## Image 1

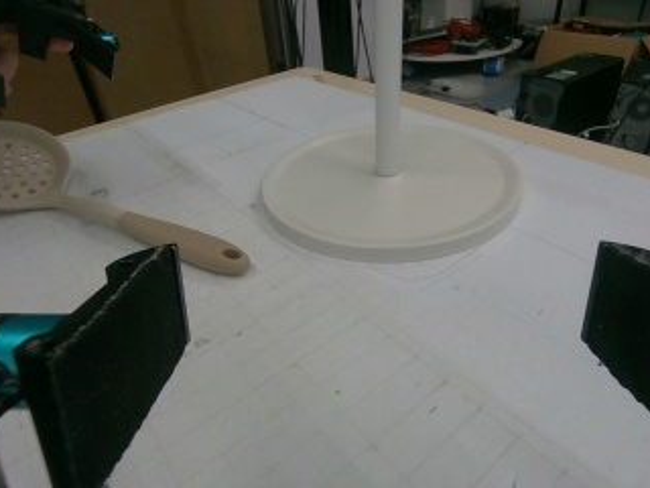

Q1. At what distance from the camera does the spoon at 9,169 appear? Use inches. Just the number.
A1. 15.8

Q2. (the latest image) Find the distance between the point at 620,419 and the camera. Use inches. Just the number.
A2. 7.1

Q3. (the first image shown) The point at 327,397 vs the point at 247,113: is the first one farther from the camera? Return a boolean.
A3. False

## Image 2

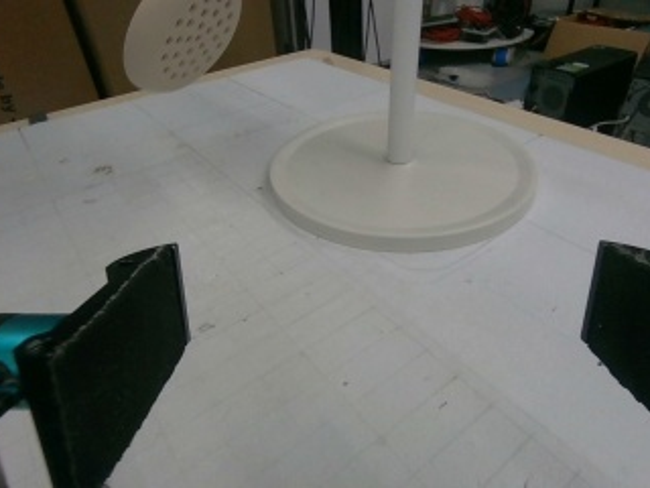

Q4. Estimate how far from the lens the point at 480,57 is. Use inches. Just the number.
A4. 117.0

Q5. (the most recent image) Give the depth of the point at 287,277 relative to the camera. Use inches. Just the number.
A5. 10.5

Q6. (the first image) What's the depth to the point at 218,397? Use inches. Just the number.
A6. 8.4

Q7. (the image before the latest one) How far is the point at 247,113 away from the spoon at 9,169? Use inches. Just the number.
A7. 10.4

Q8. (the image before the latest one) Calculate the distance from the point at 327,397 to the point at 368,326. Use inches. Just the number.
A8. 1.9

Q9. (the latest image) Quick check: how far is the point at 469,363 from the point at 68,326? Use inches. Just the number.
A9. 7.2

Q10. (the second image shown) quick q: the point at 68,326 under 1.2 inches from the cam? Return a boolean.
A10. False

